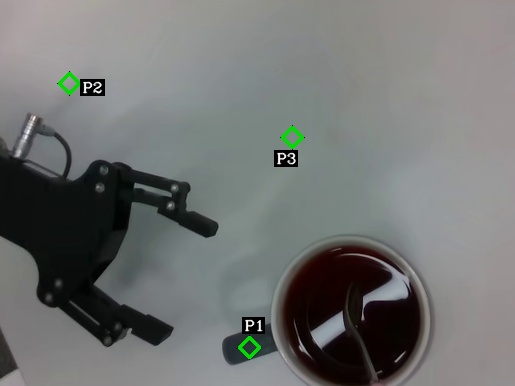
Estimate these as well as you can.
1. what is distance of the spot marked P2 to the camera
17.1 inches
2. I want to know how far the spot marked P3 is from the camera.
15.3 inches
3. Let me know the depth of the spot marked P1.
13.6 inches
